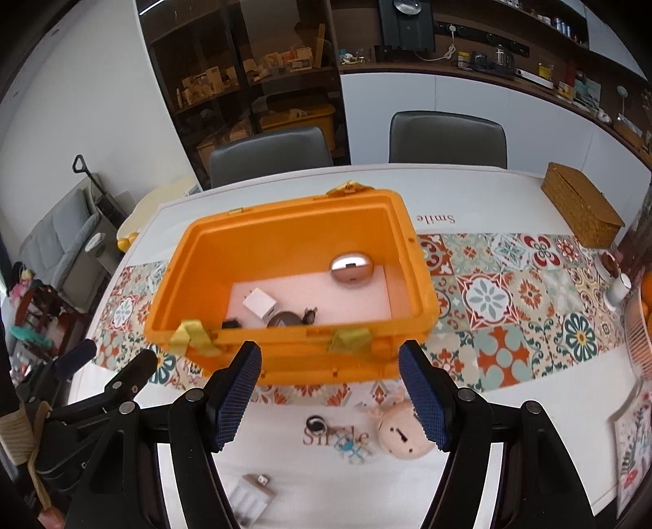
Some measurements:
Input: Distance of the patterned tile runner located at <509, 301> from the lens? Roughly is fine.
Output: 33 centimeters
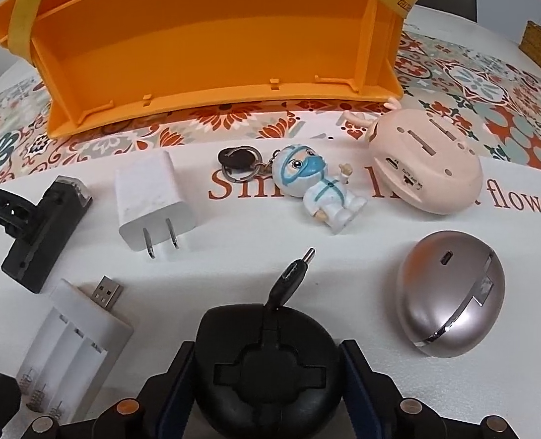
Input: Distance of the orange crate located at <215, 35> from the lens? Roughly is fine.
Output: 18 centimeters
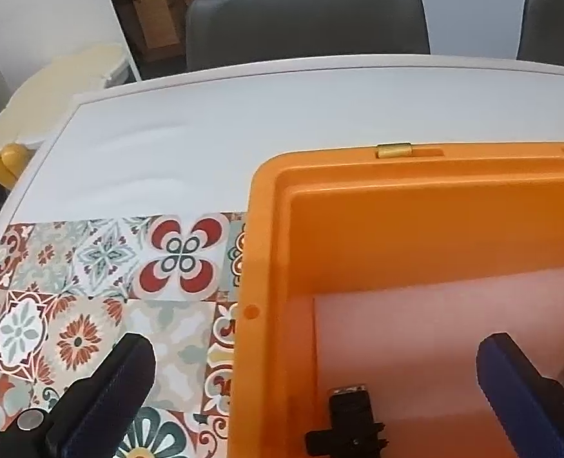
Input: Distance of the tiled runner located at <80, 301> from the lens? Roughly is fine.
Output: 36 centimeters
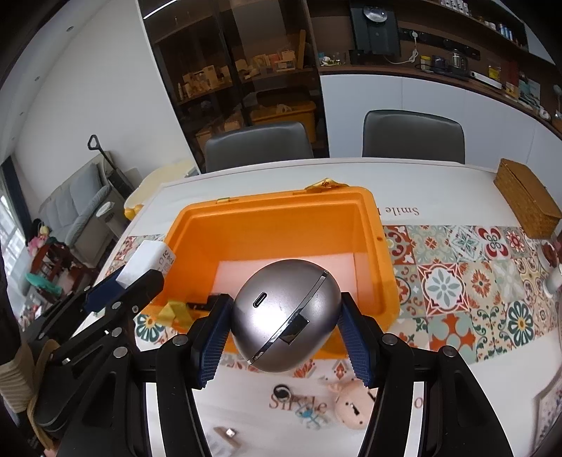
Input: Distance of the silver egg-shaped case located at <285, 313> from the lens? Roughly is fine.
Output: 10 centimeters
